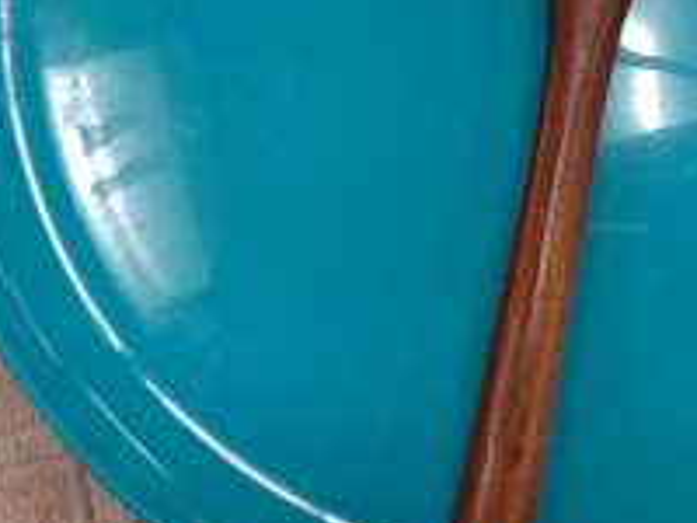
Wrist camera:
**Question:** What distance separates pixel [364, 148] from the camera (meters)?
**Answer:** about 0.143 meters

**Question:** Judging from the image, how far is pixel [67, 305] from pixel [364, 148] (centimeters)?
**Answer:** about 4.4 centimeters

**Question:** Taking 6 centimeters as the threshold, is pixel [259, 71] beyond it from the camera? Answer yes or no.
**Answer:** yes

